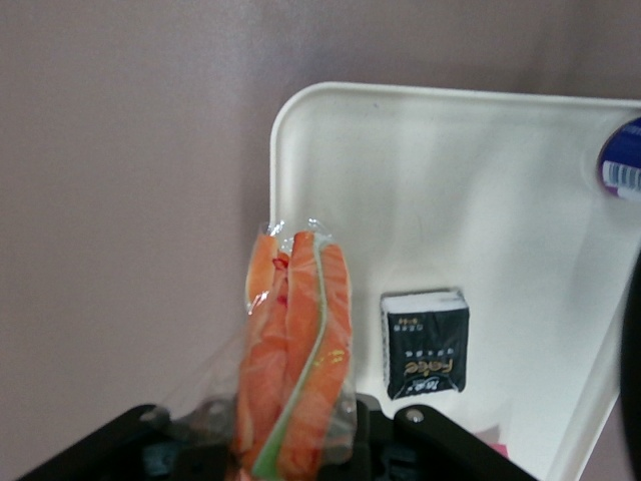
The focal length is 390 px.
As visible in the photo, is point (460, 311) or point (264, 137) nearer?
point (264, 137)

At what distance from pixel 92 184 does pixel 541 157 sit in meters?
0.27

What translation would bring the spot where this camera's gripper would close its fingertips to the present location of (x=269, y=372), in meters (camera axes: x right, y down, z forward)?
(-0.007, -0.013, -0.038)

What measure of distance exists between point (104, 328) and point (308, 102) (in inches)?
8.30

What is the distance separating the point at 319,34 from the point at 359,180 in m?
0.08

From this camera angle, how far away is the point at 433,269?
0.26m

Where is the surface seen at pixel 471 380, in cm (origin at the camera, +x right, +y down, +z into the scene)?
(11.3, 10.7, 29.6)

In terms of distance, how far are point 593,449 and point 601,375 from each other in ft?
0.27

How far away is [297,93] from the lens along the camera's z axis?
8.19 inches

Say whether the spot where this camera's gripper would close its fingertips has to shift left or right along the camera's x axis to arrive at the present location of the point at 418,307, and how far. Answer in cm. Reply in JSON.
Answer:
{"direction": "right", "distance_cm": 7.0}

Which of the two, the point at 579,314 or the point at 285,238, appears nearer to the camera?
the point at 285,238

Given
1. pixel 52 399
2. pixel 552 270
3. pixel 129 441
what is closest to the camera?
pixel 129 441

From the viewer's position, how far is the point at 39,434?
0.31 meters

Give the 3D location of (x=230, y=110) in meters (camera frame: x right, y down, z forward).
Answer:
(-0.053, -0.074, 0.217)

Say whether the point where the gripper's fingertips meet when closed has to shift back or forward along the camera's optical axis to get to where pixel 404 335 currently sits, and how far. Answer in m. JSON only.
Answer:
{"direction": "forward", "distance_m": 0.091}

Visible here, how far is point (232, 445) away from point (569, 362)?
0.29 metres

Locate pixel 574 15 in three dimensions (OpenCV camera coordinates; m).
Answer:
(0.132, -0.119, 0.202)

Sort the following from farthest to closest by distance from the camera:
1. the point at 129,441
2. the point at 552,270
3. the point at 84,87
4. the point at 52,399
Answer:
the point at 52,399
the point at 552,270
the point at 84,87
the point at 129,441

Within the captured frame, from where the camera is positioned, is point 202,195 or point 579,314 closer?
point 202,195

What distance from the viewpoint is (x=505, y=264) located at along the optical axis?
0.26 m

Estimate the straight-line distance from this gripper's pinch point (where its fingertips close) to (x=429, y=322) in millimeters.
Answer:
117

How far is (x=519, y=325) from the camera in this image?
278 millimetres

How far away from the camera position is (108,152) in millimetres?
225

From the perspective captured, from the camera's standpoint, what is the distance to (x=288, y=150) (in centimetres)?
22.4

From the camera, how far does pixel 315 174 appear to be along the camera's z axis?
9.07 inches

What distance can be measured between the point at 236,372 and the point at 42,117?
196 millimetres

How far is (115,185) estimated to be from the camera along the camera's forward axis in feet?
0.76
